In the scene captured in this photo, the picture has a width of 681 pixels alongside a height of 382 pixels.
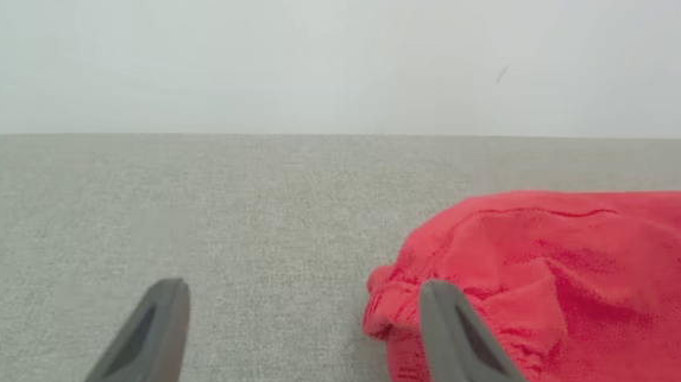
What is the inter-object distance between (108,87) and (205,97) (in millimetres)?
98

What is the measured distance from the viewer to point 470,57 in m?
0.630

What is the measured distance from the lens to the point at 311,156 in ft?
1.304

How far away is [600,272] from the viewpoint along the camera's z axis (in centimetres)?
20.6

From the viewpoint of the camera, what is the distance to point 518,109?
0.660 meters

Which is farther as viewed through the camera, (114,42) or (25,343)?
(114,42)

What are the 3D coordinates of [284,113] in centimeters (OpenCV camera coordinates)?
(-6.0, -8.1, 62.6)

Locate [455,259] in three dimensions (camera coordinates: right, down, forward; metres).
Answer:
(0.036, 0.022, 0.183)

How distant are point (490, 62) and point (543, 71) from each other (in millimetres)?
60

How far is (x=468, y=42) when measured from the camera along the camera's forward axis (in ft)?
2.045

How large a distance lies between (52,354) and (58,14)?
0.439 meters

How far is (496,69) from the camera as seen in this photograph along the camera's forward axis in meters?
0.639

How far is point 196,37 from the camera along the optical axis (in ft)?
1.912

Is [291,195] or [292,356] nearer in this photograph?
[292,356]

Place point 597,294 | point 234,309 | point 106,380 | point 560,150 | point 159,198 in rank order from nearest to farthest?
1. point 106,380
2. point 597,294
3. point 234,309
4. point 159,198
5. point 560,150

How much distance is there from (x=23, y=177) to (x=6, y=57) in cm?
27.2

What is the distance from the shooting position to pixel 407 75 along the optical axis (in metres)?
0.629

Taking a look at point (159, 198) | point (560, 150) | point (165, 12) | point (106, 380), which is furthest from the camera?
point (165, 12)

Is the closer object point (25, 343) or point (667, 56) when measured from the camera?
point (25, 343)

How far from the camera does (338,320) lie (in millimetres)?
244

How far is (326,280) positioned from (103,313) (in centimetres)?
10.1

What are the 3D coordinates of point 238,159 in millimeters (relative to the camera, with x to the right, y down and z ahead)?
(-68, -20, 387)

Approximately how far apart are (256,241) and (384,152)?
0.151 meters
